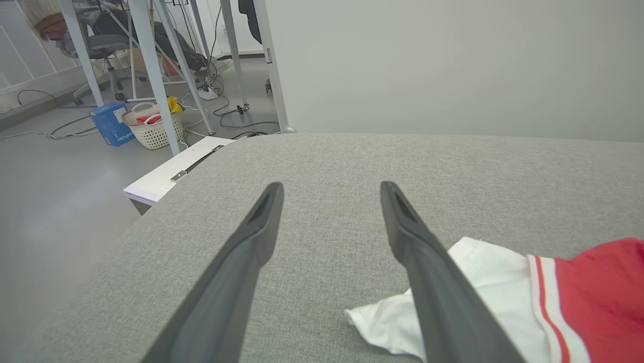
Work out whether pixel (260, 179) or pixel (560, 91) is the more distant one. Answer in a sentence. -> Checking pixel (260, 179) against pixel (560, 91), the farther from the camera turns out to be pixel (560, 91).
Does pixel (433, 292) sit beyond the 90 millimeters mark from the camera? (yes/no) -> No.
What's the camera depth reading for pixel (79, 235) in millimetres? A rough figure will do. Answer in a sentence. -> The scene depth at pixel (79, 235) is 830 millimeters.
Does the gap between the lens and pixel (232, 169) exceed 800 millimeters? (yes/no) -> No.
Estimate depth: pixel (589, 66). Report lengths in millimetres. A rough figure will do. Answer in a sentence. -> Measured from the camera, pixel (589, 66) is 437 millimeters away.
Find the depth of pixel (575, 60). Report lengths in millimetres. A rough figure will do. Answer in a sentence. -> Relative to the camera, pixel (575, 60) sits at a depth of 439 millimeters.
